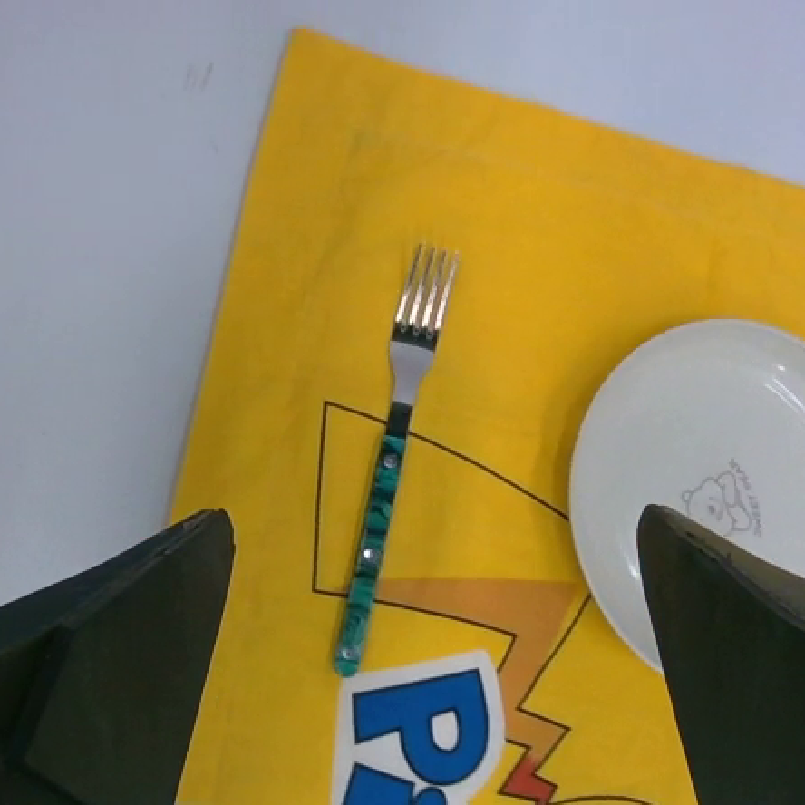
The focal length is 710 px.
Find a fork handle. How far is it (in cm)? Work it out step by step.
Pixel: (388, 466)
Endpoints: (344, 675), (401, 402)
Apparent size = sqrt((401 - 344)^2 + (675 - 402)^2) = 279 px
True size: about 13.4 cm
Depth = focal length * true size / apparent size = 710 * 13.4 / 279 = 34.1 cm
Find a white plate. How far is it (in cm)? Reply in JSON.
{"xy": [727, 425], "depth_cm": 39.4}
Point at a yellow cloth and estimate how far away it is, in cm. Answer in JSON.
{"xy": [602, 236], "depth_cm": 39.7}
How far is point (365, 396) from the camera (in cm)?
35.5
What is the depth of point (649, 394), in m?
0.381
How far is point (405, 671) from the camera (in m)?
0.341
